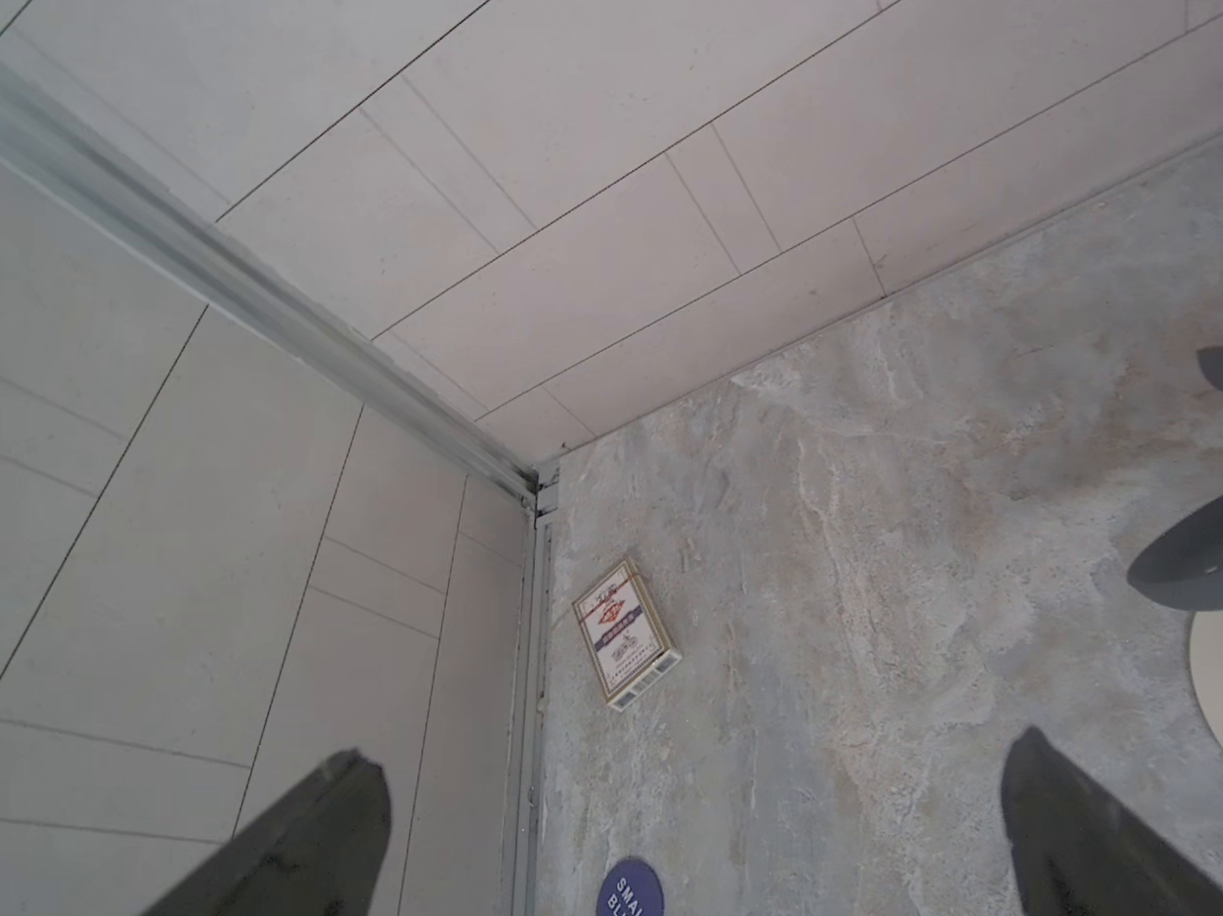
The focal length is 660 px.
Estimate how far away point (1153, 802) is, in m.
0.306
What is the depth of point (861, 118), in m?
0.472
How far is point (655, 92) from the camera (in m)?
0.452
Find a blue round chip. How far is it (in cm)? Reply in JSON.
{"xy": [629, 902], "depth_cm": 40.0}
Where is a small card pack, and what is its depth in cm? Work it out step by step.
Pixel: (624, 630)
Endpoints: (598, 583), (647, 686)
Apparent size = √((647 − 598)² + (686 − 583)²) = 114 px
Real size ≈ 8.3 cm
Distance = focal length × real size / apparent size = 660 × 8.3 / 114 = 48.1 cm
